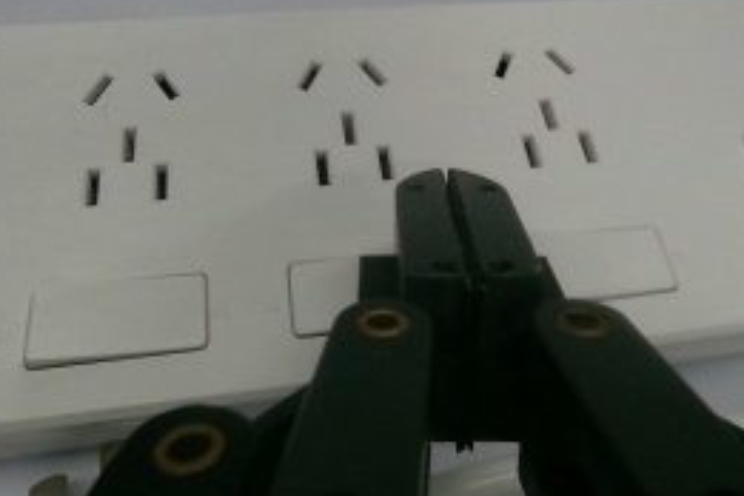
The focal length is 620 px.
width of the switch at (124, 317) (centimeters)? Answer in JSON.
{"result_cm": 1.3}
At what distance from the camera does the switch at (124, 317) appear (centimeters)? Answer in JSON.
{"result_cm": 10.5}
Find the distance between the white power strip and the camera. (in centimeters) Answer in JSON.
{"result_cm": 11.6}
